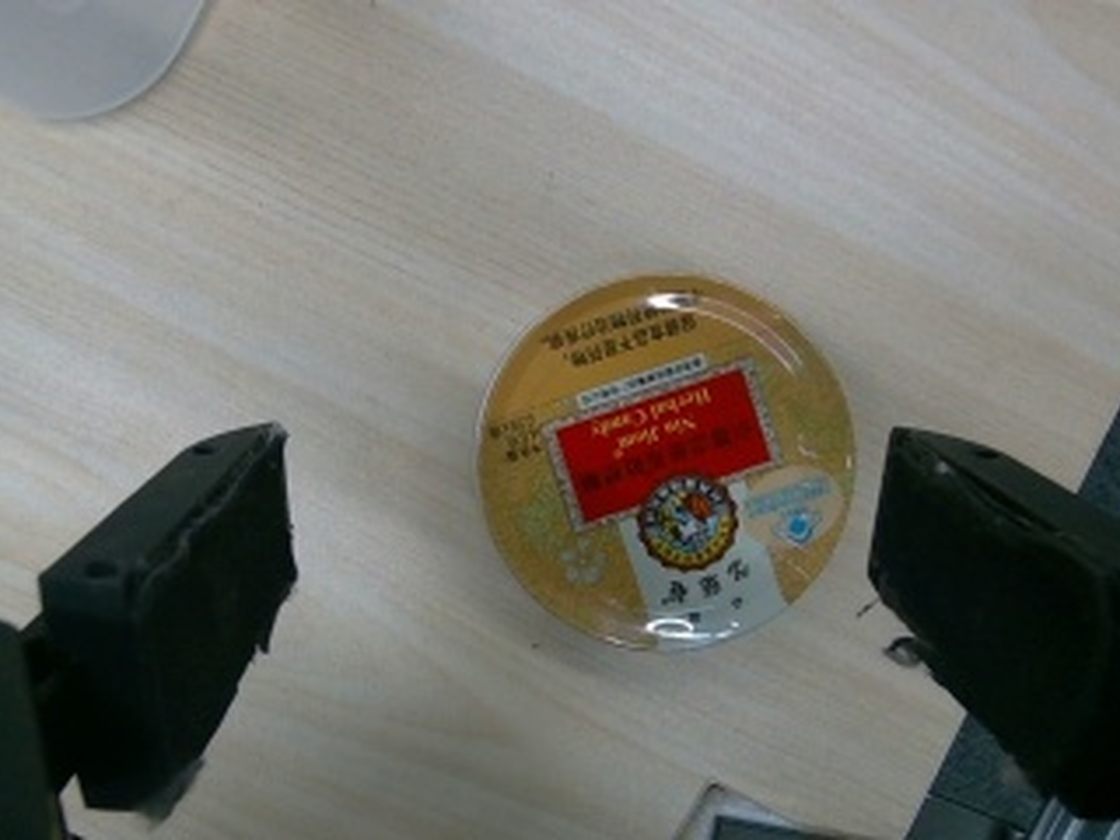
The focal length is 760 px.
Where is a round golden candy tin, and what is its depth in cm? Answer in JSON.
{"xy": [666, 435], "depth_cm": 14.1}
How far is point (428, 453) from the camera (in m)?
0.163
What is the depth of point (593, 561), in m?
0.141
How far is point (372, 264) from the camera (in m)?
0.162
